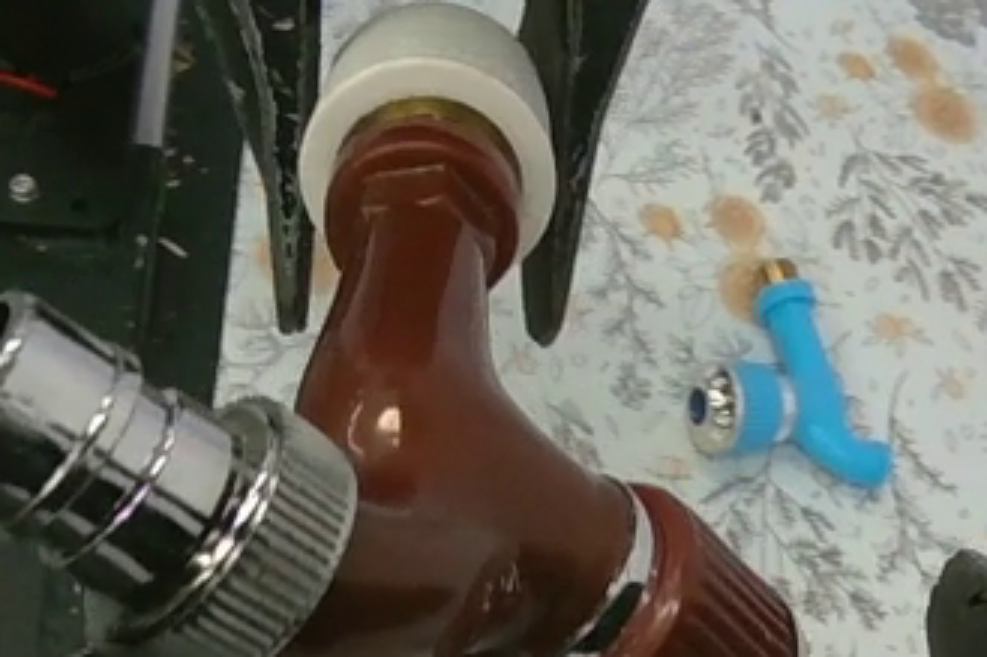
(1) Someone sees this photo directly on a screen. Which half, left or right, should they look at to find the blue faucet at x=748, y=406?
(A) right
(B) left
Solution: A
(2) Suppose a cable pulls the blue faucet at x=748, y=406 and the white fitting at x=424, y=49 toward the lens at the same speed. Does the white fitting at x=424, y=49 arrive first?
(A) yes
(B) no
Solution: A
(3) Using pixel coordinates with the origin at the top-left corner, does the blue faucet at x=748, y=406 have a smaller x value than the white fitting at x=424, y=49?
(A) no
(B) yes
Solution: A
